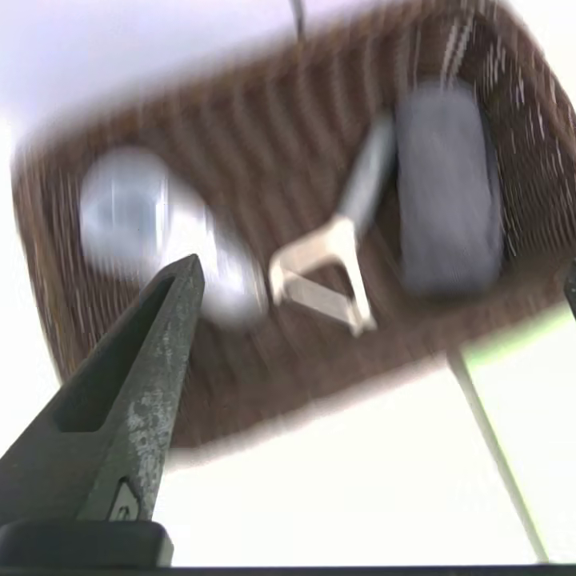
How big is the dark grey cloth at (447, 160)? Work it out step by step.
Physical size ≈ 14.1 cm
Edges: (445, 87), (453, 295)
Apparent size = sqrt((453 - 445)^2 + (295 - 87)^2) = 208 px
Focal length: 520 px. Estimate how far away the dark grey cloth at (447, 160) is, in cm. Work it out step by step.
Distance from the camera = focal length * physical size / apparent size = 520 * 14.1 / 208 = 35.2 cm
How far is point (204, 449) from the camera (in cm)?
25.3
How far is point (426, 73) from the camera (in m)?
0.35
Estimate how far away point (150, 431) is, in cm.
8.6
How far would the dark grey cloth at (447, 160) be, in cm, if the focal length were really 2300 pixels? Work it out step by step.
Distance from the camera = focal length * physical size / apparent size = 2300 * 14.1 / 208 = 155.9 cm
